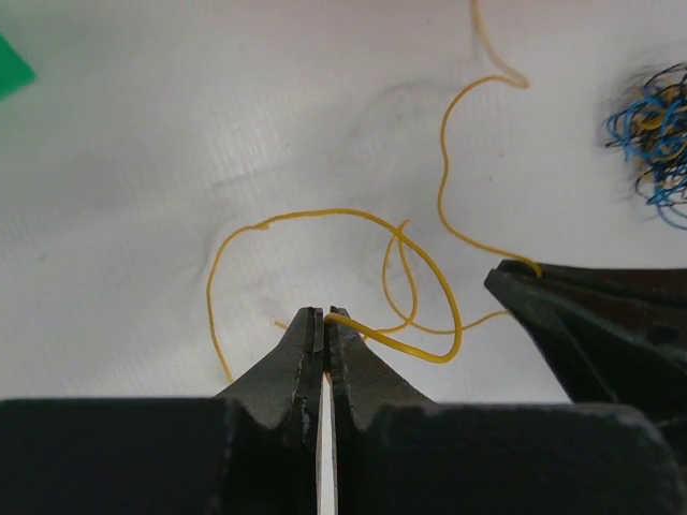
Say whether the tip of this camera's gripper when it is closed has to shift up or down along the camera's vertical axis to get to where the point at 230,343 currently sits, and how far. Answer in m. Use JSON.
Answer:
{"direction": "down", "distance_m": 0.030}

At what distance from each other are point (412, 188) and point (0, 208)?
0.215 meters

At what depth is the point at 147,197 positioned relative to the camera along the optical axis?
22.9 cm

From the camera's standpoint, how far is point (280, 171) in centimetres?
24.9

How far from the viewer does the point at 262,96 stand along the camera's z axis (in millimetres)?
236

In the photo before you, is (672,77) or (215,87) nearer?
(215,87)

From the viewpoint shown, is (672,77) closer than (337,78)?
No

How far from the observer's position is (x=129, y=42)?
0.690ft

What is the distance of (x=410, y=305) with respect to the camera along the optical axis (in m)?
0.298

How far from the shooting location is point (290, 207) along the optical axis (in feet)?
0.838

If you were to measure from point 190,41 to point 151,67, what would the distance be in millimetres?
22

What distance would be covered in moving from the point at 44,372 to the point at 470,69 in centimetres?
29.0

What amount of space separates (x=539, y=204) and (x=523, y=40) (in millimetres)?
105

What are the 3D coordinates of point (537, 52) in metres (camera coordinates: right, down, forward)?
(0.119, -0.127, 0.286)

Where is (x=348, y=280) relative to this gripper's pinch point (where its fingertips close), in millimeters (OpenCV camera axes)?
(9, -6, 129)

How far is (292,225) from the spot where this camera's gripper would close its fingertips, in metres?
0.118

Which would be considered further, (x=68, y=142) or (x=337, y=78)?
(x=337, y=78)

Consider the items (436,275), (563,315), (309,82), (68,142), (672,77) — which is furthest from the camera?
(672,77)

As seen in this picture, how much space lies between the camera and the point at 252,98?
0.235m

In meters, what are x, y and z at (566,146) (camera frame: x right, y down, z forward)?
(0.149, -0.074, 0.311)

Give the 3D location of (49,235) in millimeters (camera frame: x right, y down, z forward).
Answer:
(-143, -11, 217)

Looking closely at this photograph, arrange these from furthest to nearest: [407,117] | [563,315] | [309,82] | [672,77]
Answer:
[672,77], [407,117], [309,82], [563,315]

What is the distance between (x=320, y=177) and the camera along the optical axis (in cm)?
25.7

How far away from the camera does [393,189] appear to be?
0.901 feet

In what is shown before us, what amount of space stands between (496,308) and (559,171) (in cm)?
10.3

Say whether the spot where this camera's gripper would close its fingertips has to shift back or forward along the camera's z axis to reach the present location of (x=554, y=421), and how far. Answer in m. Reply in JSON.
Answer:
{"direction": "back", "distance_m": 0.118}

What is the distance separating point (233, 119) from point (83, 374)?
156 millimetres
